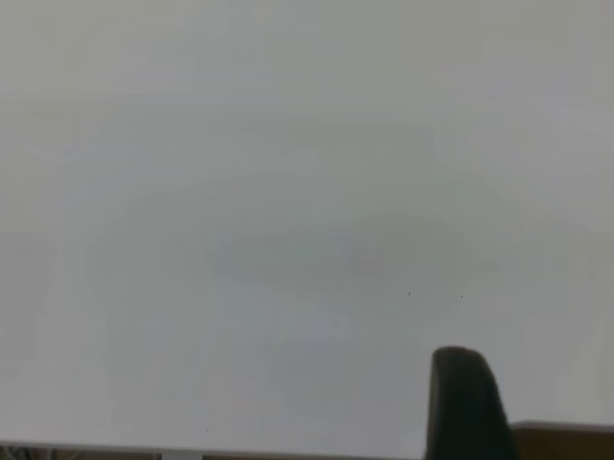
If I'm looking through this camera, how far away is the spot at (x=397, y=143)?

53.3cm

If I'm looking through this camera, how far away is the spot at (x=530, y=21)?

57.2cm

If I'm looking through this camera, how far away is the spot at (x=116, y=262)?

50.2cm

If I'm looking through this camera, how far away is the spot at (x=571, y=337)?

47.2cm

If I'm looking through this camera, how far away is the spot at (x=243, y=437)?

45.5cm

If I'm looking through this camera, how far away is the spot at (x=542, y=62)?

55.7cm

